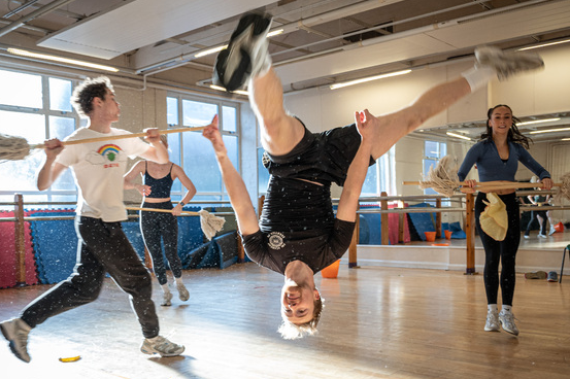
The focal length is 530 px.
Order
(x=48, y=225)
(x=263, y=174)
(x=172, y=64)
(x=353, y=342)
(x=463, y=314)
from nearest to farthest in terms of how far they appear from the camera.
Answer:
(x=353, y=342), (x=463, y=314), (x=48, y=225), (x=172, y=64), (x=263, y=174)

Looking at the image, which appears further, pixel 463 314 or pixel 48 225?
pixel 48 225

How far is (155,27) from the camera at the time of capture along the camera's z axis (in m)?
7.73

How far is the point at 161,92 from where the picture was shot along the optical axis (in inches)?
445

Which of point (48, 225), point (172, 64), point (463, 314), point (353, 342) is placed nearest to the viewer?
point (353, 342)

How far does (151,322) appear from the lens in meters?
3.41

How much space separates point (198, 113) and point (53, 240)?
571 cm

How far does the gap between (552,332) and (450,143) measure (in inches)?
240

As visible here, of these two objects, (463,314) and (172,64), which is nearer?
(463,314)

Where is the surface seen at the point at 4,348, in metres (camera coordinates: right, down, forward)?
(-2.05, 1.17, 3.82)

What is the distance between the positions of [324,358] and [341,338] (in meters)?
0.57

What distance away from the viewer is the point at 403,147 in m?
10.7

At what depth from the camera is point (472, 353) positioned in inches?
137

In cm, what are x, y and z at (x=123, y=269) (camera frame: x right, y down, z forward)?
(-97, 48, 315)

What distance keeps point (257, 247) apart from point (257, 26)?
1.03 meters

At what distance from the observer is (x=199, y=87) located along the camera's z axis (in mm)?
12122

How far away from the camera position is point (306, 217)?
2686 mm

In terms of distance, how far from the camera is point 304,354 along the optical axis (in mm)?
3523

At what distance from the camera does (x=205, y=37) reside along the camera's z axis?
9.16 meters

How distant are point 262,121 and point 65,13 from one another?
720 centimetres

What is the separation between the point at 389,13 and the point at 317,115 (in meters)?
2.76

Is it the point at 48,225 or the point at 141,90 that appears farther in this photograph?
the point at 141,90

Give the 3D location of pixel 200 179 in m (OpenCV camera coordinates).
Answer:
(-2.01, -0.23, 12.65)
